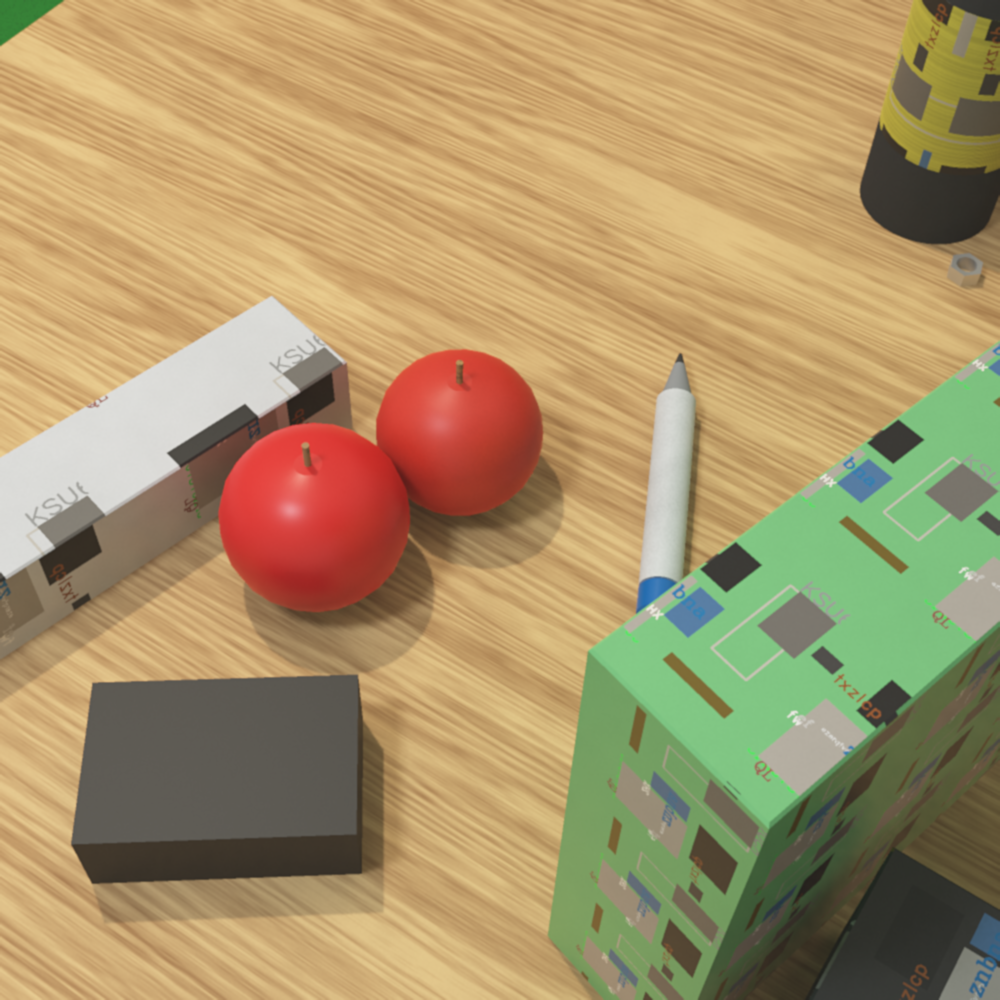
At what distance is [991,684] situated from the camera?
1.217ft

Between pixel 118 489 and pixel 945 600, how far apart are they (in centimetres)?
29.7

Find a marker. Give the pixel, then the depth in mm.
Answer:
[668,488], 545 mm

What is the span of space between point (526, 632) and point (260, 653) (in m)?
0.095

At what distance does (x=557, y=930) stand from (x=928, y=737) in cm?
14.5

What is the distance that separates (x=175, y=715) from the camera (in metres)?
0.467

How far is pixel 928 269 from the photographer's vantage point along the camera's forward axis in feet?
2.095

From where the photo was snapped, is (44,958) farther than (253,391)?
No

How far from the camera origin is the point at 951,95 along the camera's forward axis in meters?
0.587

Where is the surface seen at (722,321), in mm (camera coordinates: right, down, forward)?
(94, -75, 617)

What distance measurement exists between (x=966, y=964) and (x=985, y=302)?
0.328 metres

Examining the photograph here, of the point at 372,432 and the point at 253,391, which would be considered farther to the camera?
the point at 372,432

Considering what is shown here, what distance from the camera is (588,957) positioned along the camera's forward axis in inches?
17.17

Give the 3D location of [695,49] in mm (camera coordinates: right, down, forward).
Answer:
(97, -224, 726)

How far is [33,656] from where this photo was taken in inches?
20.24

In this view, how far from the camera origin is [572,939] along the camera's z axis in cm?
43.9

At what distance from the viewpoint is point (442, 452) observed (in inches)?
20.18

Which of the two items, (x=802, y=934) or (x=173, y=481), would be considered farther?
(x=173, y=481)
